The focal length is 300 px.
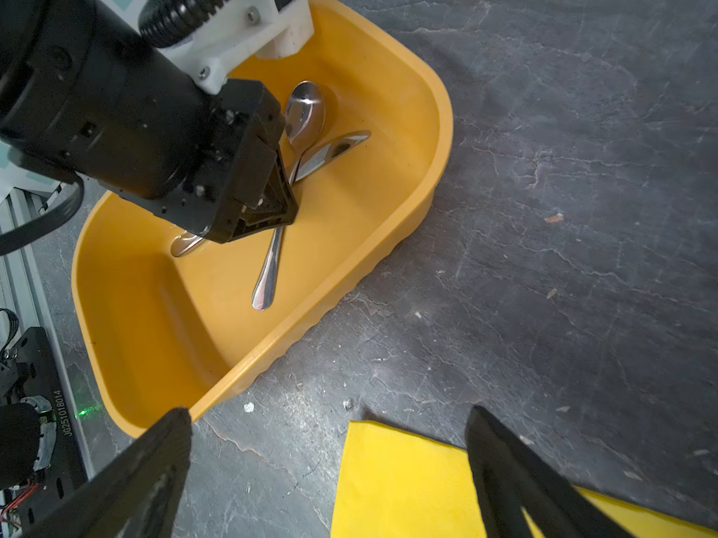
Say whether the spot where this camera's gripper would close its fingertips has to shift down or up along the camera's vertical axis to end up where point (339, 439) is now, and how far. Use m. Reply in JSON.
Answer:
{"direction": "down", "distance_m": 0.051}

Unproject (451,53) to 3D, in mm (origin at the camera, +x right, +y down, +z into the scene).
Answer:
(64, -143, 215)

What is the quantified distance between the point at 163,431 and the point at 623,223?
22.2cm

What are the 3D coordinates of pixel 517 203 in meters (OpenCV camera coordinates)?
(0.092, -0.036, 0.187)

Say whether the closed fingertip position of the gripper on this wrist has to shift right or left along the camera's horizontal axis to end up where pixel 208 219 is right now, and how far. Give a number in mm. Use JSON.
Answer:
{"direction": "left", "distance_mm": 50}

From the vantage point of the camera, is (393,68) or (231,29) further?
(393,68)

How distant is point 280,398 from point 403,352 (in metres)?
0.089

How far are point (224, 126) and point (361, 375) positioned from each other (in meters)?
0.150

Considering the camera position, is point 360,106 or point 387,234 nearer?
point 387,234

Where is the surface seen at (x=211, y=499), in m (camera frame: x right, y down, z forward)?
(-0.103, 0.149, 0.205)

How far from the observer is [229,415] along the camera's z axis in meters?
0.212

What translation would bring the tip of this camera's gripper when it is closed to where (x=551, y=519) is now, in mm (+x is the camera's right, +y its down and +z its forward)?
(51, 1, -27)

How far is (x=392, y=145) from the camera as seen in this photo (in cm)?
21.1

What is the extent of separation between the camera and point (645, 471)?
0.504ft

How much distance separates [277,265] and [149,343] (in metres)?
0.104

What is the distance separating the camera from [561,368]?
168 mm

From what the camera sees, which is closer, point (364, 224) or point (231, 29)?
point (231, 29)

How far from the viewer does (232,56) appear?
0.127 m

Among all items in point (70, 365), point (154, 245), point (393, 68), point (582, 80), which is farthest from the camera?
point (70, 365)

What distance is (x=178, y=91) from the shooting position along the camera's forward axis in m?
0.111

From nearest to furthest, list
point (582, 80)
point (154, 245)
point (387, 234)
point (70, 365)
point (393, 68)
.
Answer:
point (387, 234) → point (393, 68) → point (582, 80) → point (154, 245) → point (70, 365)

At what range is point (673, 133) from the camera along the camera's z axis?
17.3 cm

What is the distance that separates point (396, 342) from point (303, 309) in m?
0.074

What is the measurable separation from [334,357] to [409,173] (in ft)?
0.408

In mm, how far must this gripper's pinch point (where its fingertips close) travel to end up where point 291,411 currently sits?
118

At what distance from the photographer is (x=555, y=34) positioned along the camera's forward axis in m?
0.198

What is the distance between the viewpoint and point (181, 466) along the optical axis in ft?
0.297
